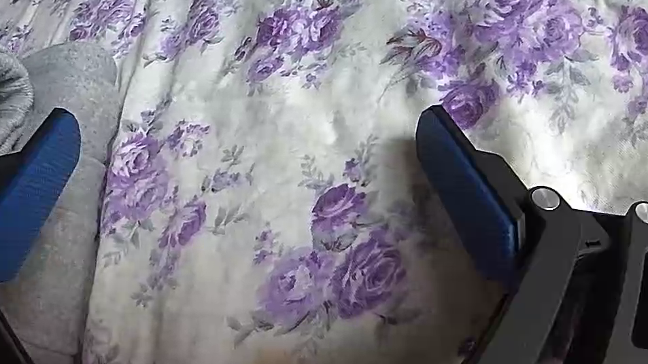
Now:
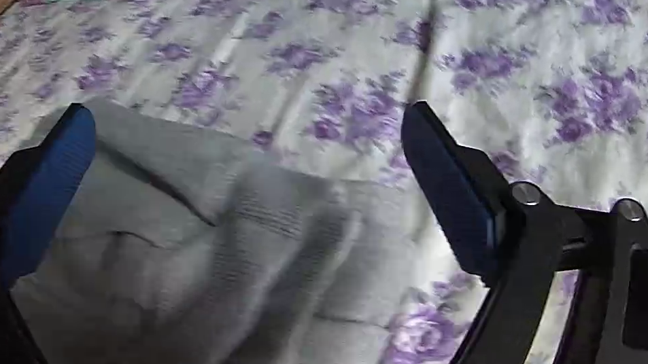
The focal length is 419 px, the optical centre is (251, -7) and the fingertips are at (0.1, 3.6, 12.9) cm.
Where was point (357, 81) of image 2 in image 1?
out of view
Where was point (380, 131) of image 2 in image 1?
[114, 17]
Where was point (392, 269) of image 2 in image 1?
[77, 100]
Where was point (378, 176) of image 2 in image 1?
[110, 48]
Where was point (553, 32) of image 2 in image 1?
out of view
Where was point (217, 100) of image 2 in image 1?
[19, 51]
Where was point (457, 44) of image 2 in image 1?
out of view
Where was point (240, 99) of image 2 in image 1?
[32, 42]
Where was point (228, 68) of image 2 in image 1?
[29, 26]
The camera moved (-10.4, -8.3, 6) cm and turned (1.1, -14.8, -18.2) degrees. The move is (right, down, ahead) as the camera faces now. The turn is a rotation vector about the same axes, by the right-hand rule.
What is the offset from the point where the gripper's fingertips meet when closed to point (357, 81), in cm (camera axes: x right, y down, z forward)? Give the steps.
In image 1: out of view, so can't triangulate
Estimated depth ≈ 29.2 cm
Right of the camera ≈ 7.7 cm
Down from the camera ≈ 6.3 cm
Offset = (right, down, depth) - fingertips = (7.7, 6.3, 29.2) - (0.1, 3.6, 12.9) = (7.6, 2.7, 16.3) cm
Would closing now pinch that exact spot? no
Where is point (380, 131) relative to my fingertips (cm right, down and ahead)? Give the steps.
In image 1: (114, 17)
Lens distortion: too large to triangulate
Estimated depth ≈ 24.3 cm
Right of the camera ≈ 8.1 cm
Down from the camera ≈ 8.6 cm
Offset = (right, down, depth) - fingertips = (8.1, 8.6, 24.3) - (0.1, 3.6, 12.9) = (8.0, 5.0, 11.4) cm
Would closing now pinch that exact spot? no
